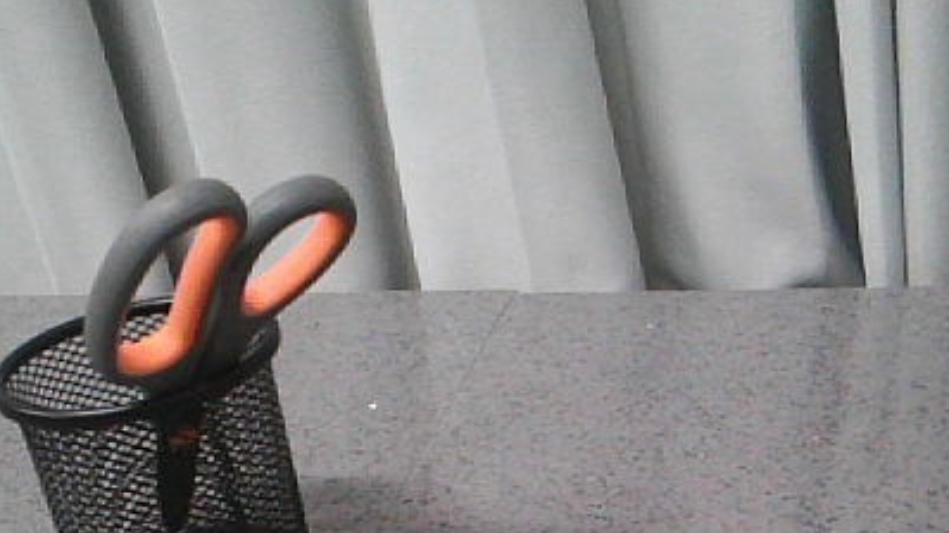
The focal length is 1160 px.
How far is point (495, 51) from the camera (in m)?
0.59
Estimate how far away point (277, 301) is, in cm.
34.2
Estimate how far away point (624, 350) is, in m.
0.56
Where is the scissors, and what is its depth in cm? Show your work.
Location: (222, 308)
Edges: (105, 375), (291, 178)
Size in the image = sqrt((291 - 105)**2 + (375 - 178)**2) = 271 px
Physical size ~ 7.3 cm
Distance = focal length * physical size / size in the image = 1160 * 7.3 / 271 = 31.2 cm
